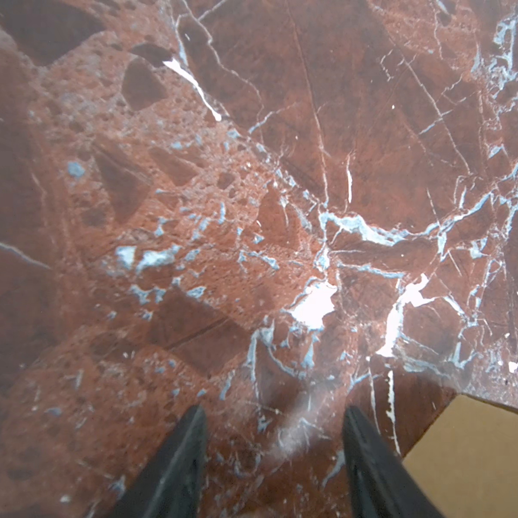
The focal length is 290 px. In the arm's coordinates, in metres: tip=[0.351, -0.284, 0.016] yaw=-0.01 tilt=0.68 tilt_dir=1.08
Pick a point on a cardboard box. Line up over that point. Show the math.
Cardboard box: pixel (495, 461)
Where the gripper would land: (263, 409)
Gap right in the image ≈ 0.074 m
Gap up in the image ≈ -0.015 m
Image right, in the arm's axes = (cos(yaw), sin(yaw)) = (cos(-0.01), sin(-0.01)) = (1.000, -0.010)
Image up, in the arm's axes = (-sin(yaw), cos(yaw)) = (0.010, 1.000)
Move = gap right × image right + gap up × image up = 0.074 × (1.000, -0.010) + (-0.015) × (0.010, 1.000) = (0.074, -0.016) m
Goal = tip + move = (0.351, -0.284) + (0.074, -0.016) = (0.425, -0.300) m
Distance to move = √(0.074² + (-0.016)²) = 0.076 m
Lined up already (within 0.02 m)? 0.076 ≥ 0.02, so no
